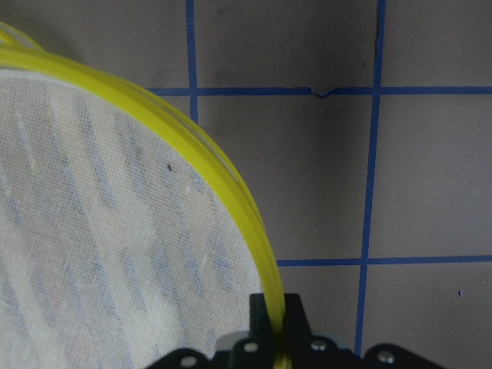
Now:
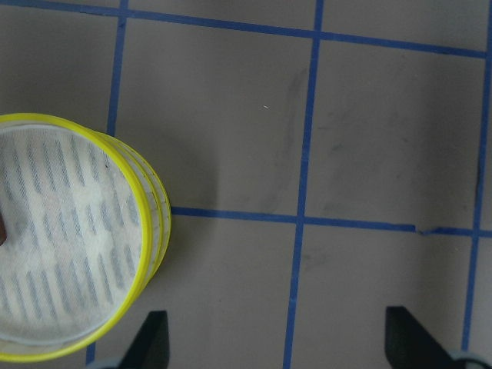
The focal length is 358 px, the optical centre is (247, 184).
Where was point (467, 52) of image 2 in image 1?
out of view
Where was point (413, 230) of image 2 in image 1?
[310, 92]
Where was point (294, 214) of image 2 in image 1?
[186, 86]
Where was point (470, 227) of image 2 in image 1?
[370, 85]
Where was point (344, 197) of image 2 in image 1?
[236, 64]
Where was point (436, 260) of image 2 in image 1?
[335, 122]
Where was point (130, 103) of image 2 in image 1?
out of view
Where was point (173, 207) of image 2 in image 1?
hidden
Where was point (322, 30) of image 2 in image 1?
out of view
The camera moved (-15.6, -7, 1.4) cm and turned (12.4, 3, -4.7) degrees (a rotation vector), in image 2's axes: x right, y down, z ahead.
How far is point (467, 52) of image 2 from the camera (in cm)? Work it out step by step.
In image 1: out of view, so can't triangulate
Depth ≈ 47.0 cm
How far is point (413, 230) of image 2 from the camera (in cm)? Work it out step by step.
In image 1: (310, 92)
Lens distortion: small
With the camera's turn undone = (310, 92) rotated by (-12.4, -3, 4.7) degrees = (293, 176)
Shift in x = 293 - 413 = -120 px
Pixels from centre = 293 - 247 = 46 px
Depth = (focal length * move right - pixels from centre * move ahead) / shift = (358 * (-15.6) - 46 * 1.4) / (-120) = (-5584.8 - 64.4) / (-120) = -5649.2 / (-120) = 47.1 cm
